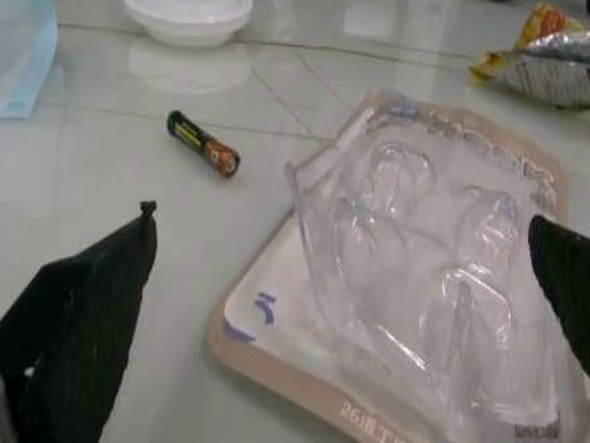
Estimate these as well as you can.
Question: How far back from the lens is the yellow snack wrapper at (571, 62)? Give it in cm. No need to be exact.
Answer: 27

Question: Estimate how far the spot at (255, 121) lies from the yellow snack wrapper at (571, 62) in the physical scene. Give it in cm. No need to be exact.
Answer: 20

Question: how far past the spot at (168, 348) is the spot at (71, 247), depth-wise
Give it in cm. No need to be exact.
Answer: 3

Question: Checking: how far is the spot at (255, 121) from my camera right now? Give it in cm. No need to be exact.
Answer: 22

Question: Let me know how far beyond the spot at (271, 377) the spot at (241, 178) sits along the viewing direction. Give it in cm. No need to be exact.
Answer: 7

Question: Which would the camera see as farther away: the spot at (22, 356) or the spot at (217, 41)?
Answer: spot at (217, 41)

